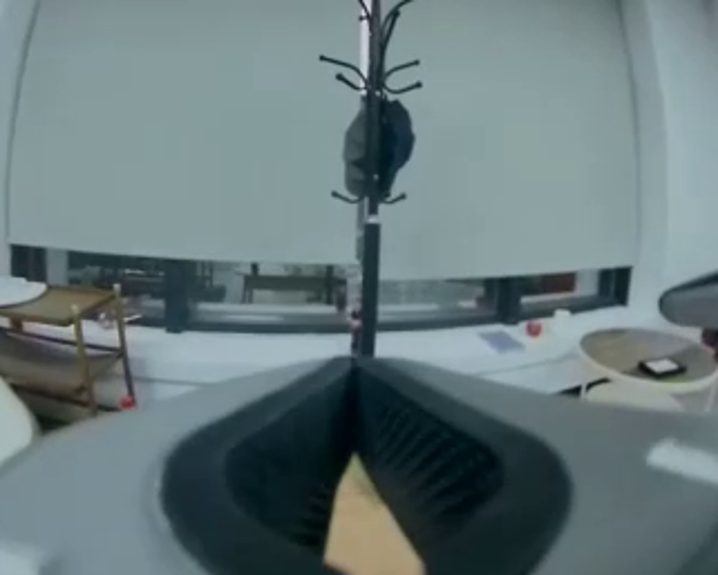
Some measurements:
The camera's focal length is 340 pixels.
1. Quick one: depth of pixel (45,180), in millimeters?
~1075 millimeters.
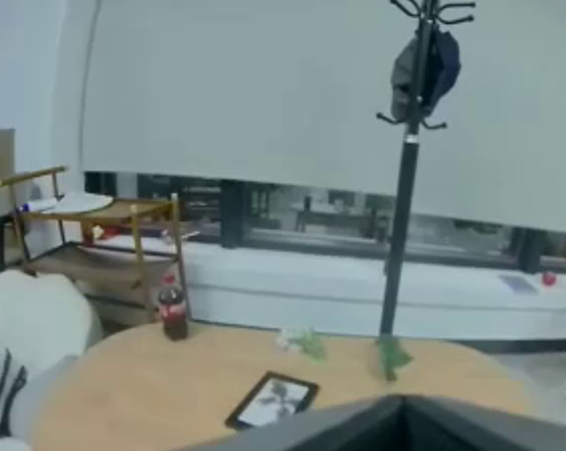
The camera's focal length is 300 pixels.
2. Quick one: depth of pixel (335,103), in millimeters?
~1258 millimeters.
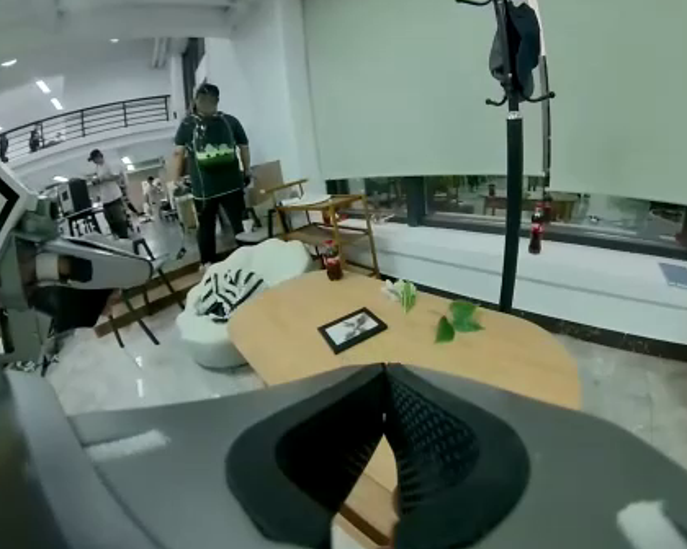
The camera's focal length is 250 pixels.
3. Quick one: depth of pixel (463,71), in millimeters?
~850 millimeters.
